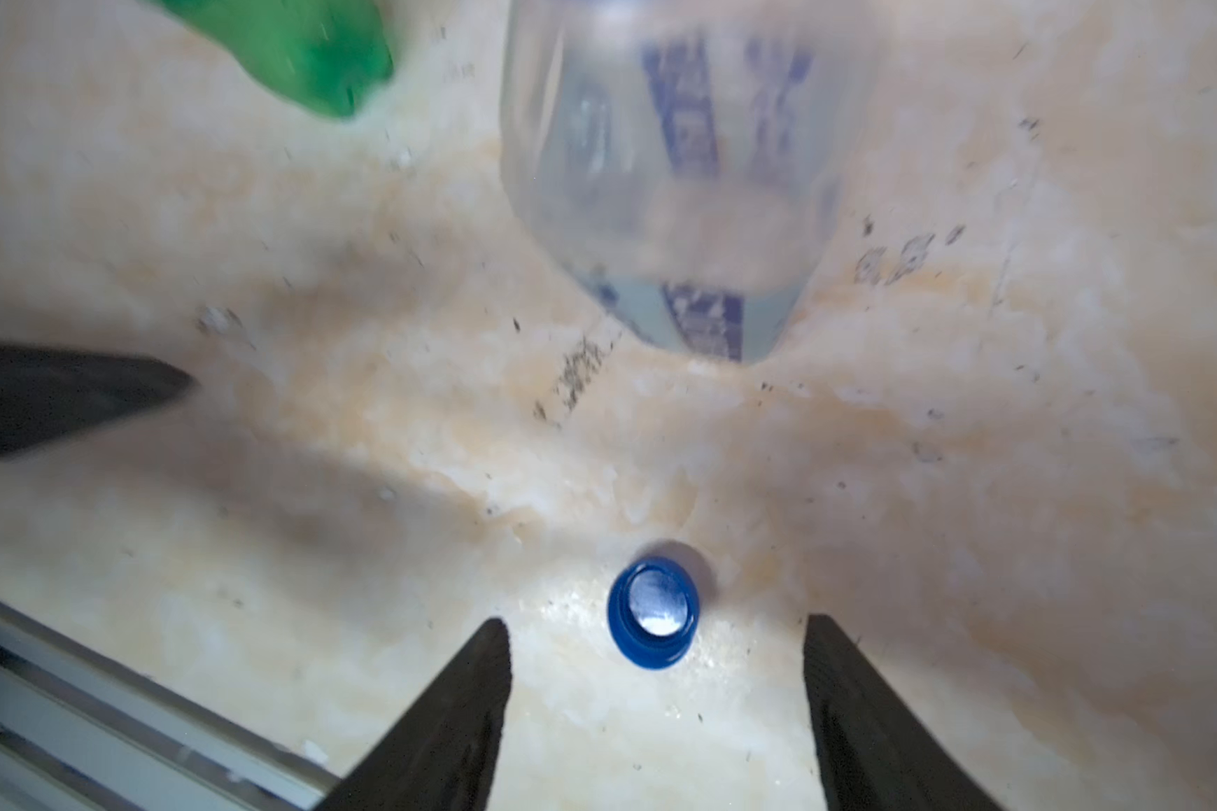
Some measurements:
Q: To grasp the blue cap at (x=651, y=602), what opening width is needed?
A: 32 mm
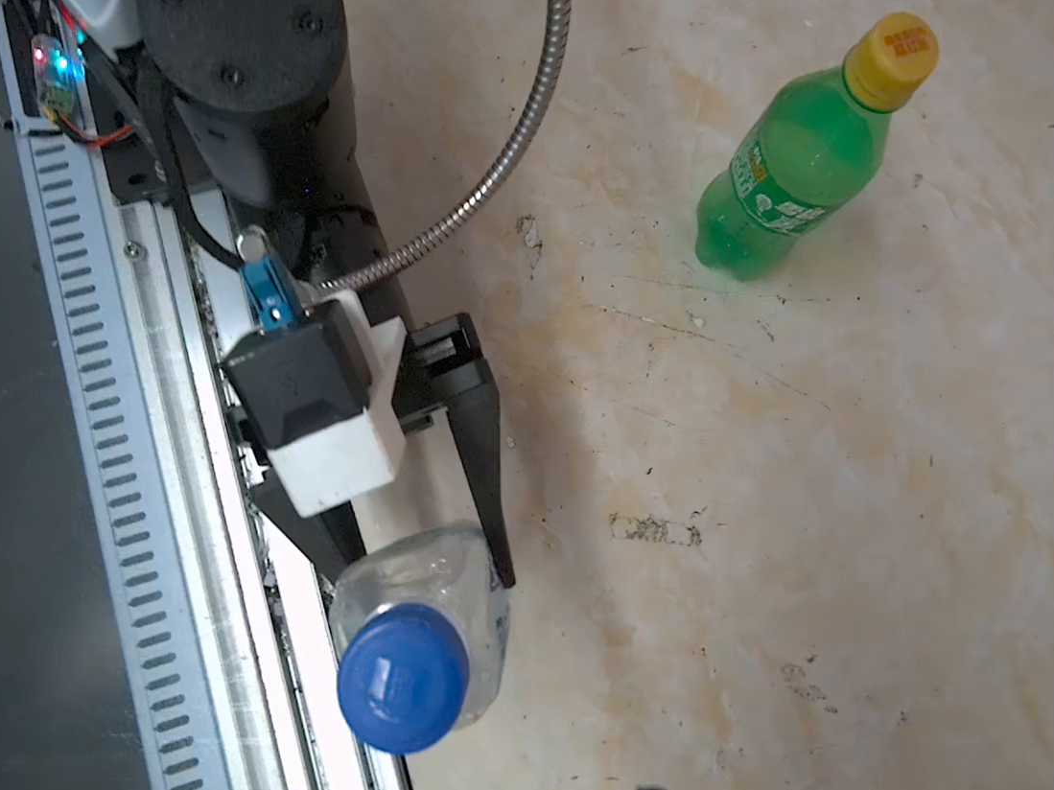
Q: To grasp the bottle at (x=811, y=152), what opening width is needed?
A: 59 mm
